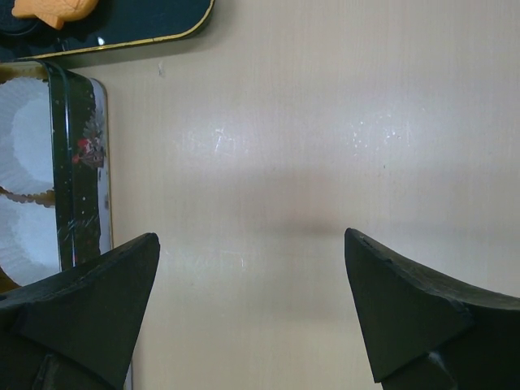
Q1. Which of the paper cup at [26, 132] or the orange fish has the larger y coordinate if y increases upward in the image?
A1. the orange fish

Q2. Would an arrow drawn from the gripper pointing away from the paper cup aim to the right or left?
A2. right

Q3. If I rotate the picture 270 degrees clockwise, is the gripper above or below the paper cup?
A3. above

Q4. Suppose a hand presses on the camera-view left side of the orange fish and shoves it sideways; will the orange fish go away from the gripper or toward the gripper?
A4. toward the gripper

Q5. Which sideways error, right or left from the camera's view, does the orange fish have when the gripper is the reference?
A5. left

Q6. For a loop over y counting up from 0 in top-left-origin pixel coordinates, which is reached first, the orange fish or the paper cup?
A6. the orange fish

